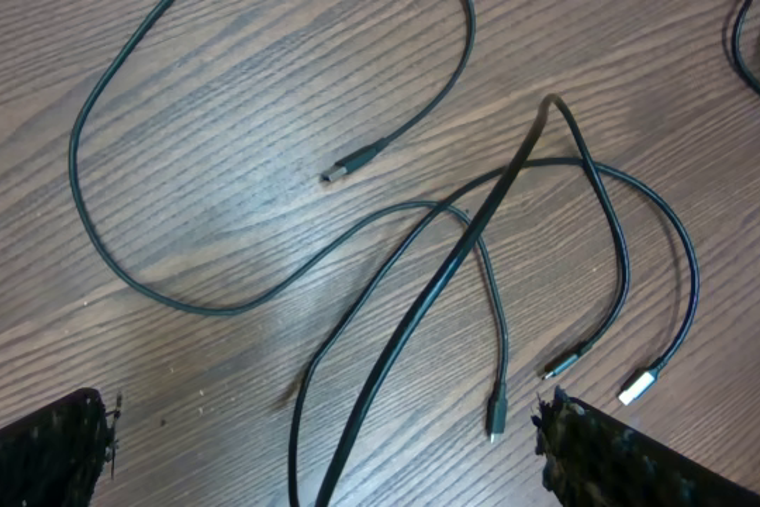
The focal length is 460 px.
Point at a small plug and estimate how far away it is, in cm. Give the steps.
Pixel: (497, 403)
Edges: (492, 443), (500, 384)
Span in the image = √((500 − 492)² + (443 − 384)²) = 60 px
Real span ≈ 4.0 cm
Distance from the camera = focal length × real span / span in the image = 460 × 4.0 / 60 = 30.7 cm
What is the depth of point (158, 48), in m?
0.281
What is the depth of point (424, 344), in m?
0.307
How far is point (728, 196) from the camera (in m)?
0.352
